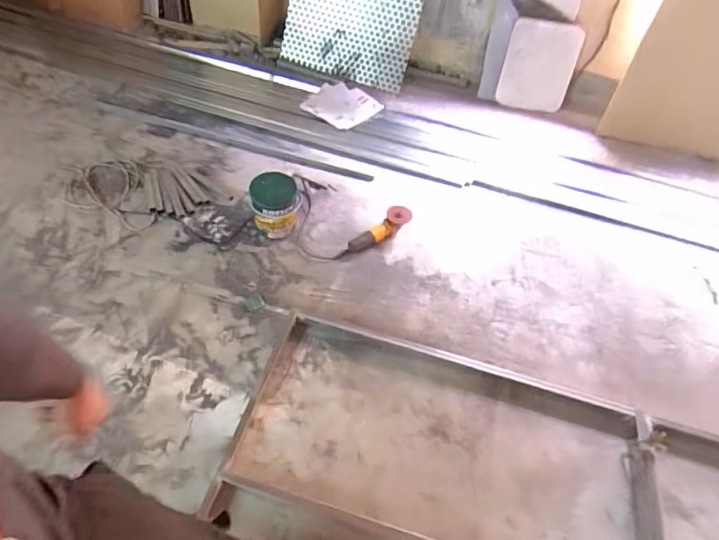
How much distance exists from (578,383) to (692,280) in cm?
67.8

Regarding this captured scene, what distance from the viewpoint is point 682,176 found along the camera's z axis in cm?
198.3

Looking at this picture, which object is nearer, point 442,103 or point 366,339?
point 366,339

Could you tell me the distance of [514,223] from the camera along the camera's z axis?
1.776 metres

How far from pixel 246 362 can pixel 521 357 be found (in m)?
0.890

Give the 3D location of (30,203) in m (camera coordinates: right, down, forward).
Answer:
(-1.196, -0.241, 1.648)

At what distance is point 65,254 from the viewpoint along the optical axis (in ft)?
5.106

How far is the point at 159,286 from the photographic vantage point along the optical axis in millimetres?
1529

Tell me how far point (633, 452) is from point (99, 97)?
2.450 meters

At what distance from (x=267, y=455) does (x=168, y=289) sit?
64.7 cm

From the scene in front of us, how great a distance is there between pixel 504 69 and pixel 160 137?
1565 mm

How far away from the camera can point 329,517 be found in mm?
1183

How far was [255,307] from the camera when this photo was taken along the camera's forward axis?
152.8 cm

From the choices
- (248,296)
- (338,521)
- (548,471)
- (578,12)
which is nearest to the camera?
(338,521)

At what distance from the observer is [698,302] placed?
5.310 ft

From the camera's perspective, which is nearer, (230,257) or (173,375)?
(173,375)

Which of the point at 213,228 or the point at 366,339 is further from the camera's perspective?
the point at 213,228

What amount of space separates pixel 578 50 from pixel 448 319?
135.9 centimetres

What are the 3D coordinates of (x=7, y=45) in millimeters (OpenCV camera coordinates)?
(-1697, -1081, 2189)

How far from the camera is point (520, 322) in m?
1.573

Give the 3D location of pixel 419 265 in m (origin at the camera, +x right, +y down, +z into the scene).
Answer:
(0.221, -0.016, 1.682)

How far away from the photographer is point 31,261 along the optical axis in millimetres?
1533

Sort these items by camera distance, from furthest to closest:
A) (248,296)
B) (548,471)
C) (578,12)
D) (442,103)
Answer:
(442,103)
(578,12)
(248,296)
(548,471)
